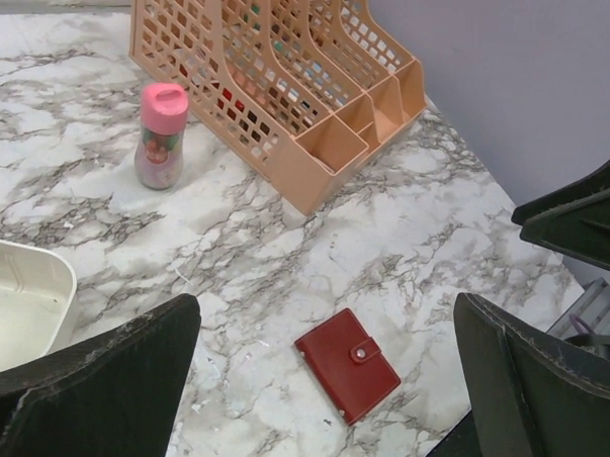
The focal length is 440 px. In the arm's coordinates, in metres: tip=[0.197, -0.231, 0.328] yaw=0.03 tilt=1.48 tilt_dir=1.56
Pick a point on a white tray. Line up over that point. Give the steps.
White tray: pixel (25, 275)
Going straight down, the gripper lands at: (195, 451)
Gap right in the picture ~ -0.170 m
Gap up in the picture ~ 0.126 m
Picture right, in the arm's axes = (cos(yaw), sin(yaw)) = (cos(0.03), sin(0.03)) = (1.000, 0.030)
Picture up, in the arm's axes = (-sin(yaw), cos(yaw)) = (-0.030, 1.000)
Move = gap right * picture right + gap up * picture up = -0.170 * (1.000, 0.030) + 0.126 * (-0.030, 1.000) = (-0.174, 0.121) m
New position = tip + move = (0.197, -0.231) + (-0.174, 0.121) = (0.023, -0.110) m
Distance to move = sqrt((-0.174)**2 + 0.121**2) = 0.212 m
Already lined up (within 0.02 m)? 0.212 >= 0.02, so no
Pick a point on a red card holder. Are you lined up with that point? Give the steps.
Red card holder: pixel (356, 374)
Going straight down, the gripper lands at: (195, 451)
Gap right in the picture ~ 0.151 m
Gap up in the picture ~ 0.082 m
Picture right, in the arm's axes = (cos(yaw), sin(yaw)) = (cos(0.03), sin(0.03)) = (1.000, 0.030)
Picture up, in the arm's axes = (-sin(yaw), cos(yaw)) = (-0.030, 1.000)
Move = gap right * picture right + gap up * picture up = 0.151 * (1.000, 0.030) + 0.082 * (-0.030, 1.000) = (0.149, 0.087) m
New position = tip + move = (0.197, -0.231) + (0.149, 0.087) = (0.346, -0.144) m
Distance to move = sqrt(0.149**2 + 0.087**2) = 0.173 m
Lined up (within 0.02 m)? 0.173 >= 0.02, so no
